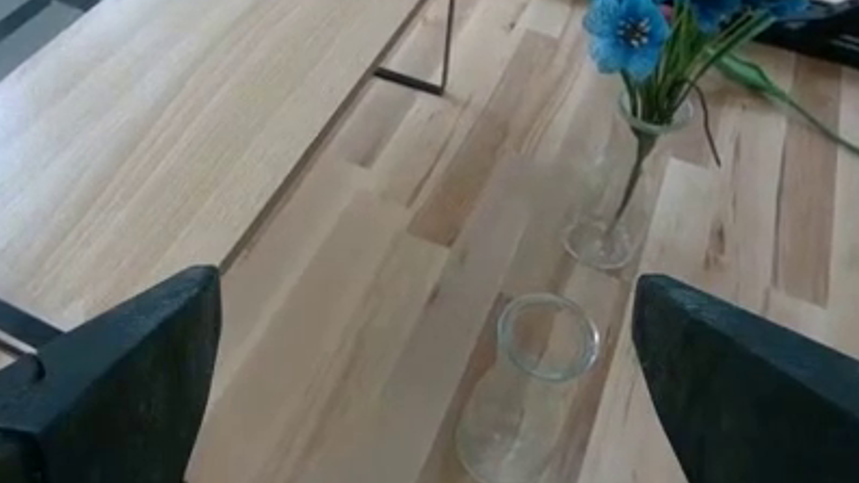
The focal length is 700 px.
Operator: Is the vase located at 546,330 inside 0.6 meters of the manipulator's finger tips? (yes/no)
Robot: Yes
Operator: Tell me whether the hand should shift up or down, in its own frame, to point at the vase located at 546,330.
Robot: Down
